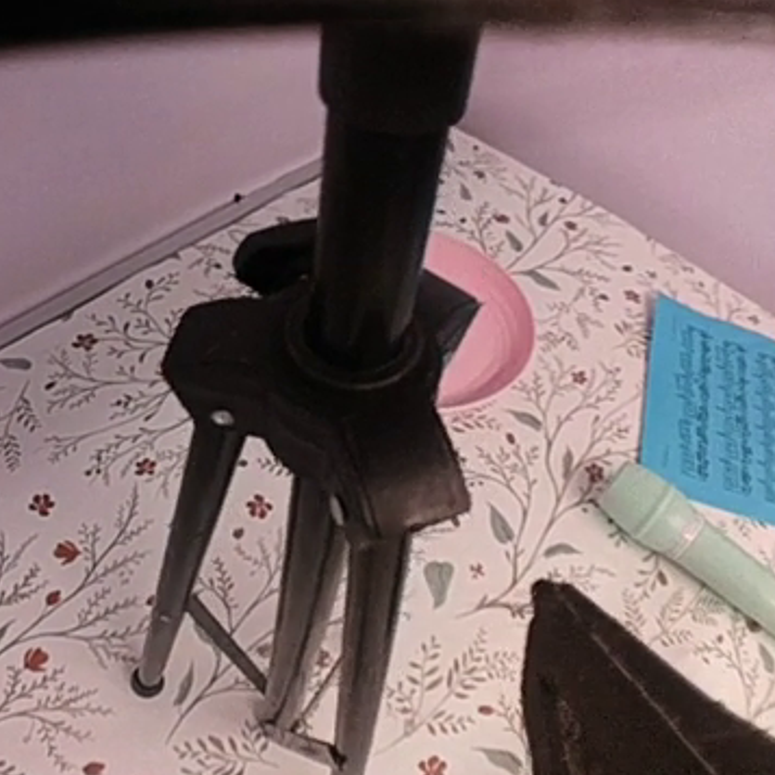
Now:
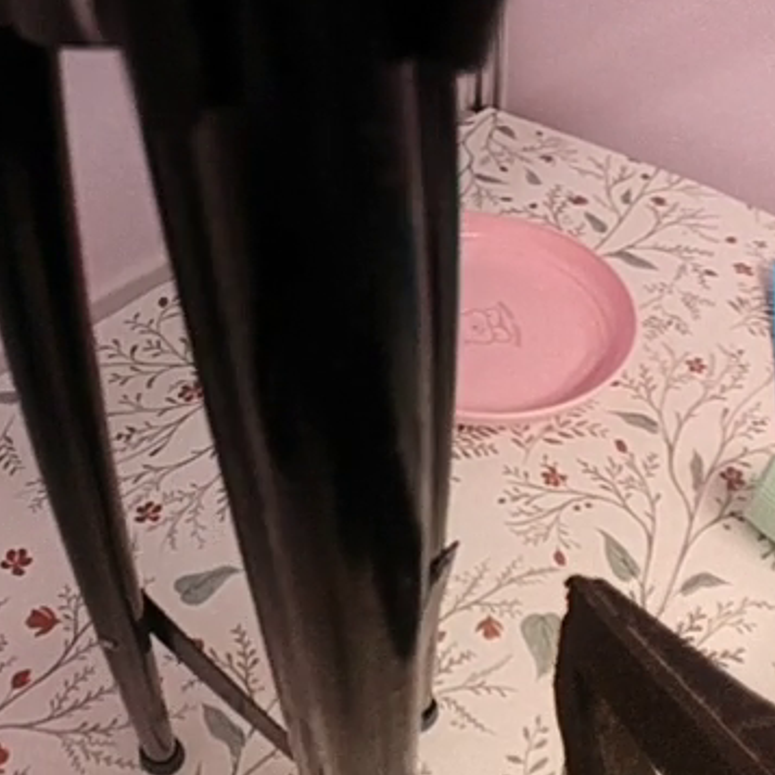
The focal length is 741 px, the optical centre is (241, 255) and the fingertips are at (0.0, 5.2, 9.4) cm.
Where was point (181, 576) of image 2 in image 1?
[172, 518]
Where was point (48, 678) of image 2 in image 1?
[75, 597]
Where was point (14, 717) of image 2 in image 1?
[50, 627]
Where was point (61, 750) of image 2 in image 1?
[89, 651]
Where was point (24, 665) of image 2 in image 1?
[55, 587]
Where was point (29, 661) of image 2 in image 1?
[58, 583]
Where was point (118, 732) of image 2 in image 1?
[131, 637]
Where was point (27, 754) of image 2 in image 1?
[62, 655]
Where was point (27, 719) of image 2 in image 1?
[60, 629]
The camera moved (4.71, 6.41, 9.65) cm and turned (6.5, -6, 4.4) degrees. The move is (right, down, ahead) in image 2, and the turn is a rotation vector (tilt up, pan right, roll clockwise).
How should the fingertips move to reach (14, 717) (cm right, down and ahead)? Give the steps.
Same point in image 1: (50, 627)
Lens distortion: too large to triangulate
Estimated depth ≈ 27.5 cm
Right of the camera ≈ -10.1 cm
Down from the camera ≈ 20.5 cm
Offset = (right, down, depth) - fingertips = (-10.1, 20.5, 27.5) - (0.0, 5.2, 9.4) = (-10.1, 15.3, 18.1) cm
If I closed now, would that point be between the fingertips? no
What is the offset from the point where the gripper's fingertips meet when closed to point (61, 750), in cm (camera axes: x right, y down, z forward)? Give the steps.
Same point in image 1: (89, 651)
Lens distortion: too large to triangulate
Estimated depth ≈ 26.2 cm
Right of the camera ≈ -7.7 cm
Down from the camera ≈ 21.1 cm
Offset = (right, down, depth) - fingertips = (-7.7, 21.1, 26.2) - (0.0, 5.2, 9.4) = (-7.7, 15.9, 16.8) cm
If I closed now, would that point be between the fingertips? no
